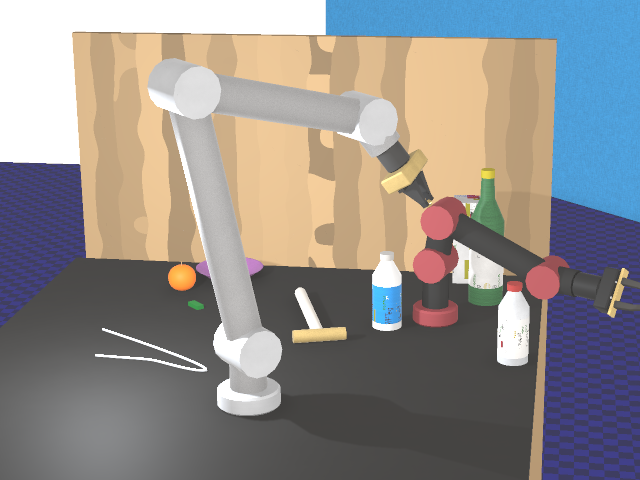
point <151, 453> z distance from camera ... 249 cm
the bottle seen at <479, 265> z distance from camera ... 317 cm
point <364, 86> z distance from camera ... 342 cm
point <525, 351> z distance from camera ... 285 cm
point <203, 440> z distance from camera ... 254 cm
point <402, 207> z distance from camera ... 349 cm
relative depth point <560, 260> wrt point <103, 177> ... -56 cm
